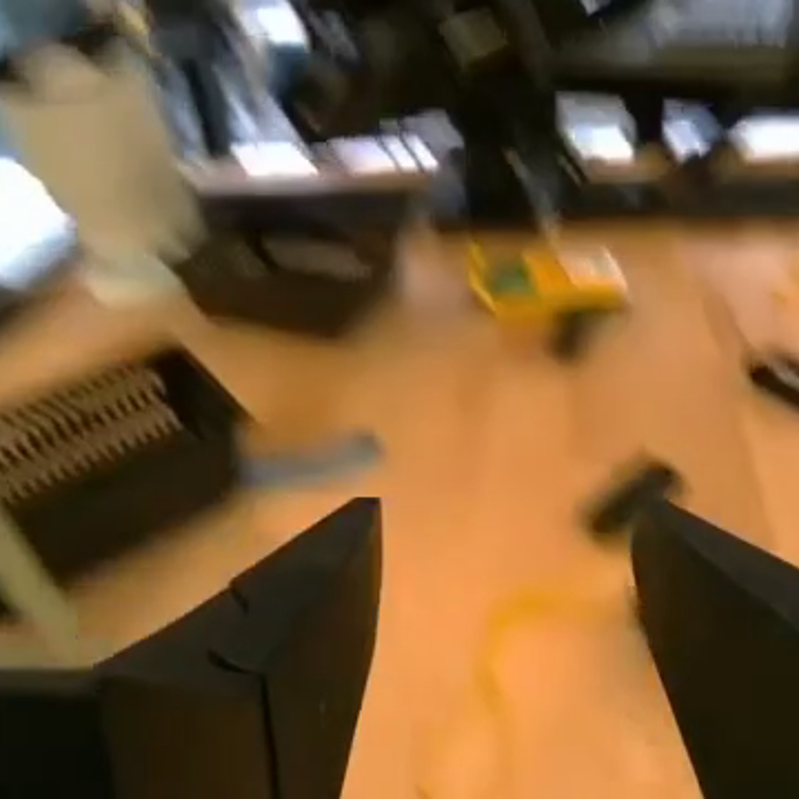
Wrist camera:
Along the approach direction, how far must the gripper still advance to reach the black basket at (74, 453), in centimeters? Approximately 27.0 cm.
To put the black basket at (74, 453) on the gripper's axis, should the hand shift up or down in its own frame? The gripper should go down.
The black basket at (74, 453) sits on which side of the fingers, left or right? I'd say left.
